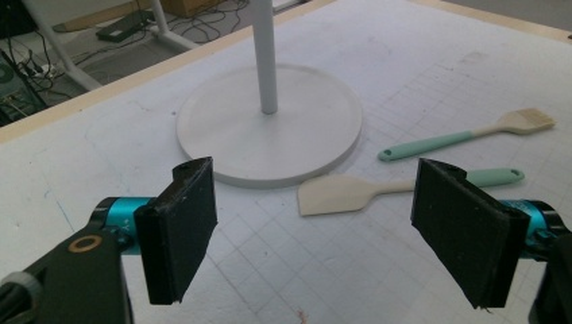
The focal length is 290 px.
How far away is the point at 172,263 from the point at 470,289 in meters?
0.074

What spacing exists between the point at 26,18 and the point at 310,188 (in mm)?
1879

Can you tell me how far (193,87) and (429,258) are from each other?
33.6 centimetres

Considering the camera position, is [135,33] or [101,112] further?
[135,33]

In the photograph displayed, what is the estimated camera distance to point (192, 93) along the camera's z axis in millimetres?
361

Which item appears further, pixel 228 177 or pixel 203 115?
pixel 203 115

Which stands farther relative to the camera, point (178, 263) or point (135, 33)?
point (135, 33)

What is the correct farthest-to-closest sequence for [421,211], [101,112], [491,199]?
1. [101,112]
2. [421,211]
3. [491,199]

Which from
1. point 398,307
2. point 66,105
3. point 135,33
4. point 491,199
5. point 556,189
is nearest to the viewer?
point 491,199

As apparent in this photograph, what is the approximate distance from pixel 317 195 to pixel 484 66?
13.12 inches

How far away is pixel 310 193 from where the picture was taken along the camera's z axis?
10.31 inches

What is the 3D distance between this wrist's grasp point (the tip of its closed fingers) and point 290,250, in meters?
0.132

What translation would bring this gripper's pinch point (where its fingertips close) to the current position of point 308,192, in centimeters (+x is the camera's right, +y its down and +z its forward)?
(1.0, 2.0, 15.0)

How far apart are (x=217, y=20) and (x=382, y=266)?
2.217m

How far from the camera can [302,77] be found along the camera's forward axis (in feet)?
1.241

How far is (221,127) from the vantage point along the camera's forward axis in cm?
31.7

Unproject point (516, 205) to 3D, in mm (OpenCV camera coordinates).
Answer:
(58, 11, 73)

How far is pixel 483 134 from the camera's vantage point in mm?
310

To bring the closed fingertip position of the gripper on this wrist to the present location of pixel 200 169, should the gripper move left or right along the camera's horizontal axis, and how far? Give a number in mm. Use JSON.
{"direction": "left", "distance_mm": 36}

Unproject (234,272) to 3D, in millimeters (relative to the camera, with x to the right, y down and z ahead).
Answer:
(-39, 83, 219)

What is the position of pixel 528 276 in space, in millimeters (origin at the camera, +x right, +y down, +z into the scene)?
(176, 83, 211)

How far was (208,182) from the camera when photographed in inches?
3.72

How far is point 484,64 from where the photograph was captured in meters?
0.411

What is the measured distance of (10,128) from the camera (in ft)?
1.212

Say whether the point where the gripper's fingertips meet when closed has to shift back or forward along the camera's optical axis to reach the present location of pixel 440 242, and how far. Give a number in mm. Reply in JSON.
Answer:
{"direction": "back", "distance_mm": 27}

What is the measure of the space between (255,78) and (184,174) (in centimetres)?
31.0

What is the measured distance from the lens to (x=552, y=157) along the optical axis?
0.289m
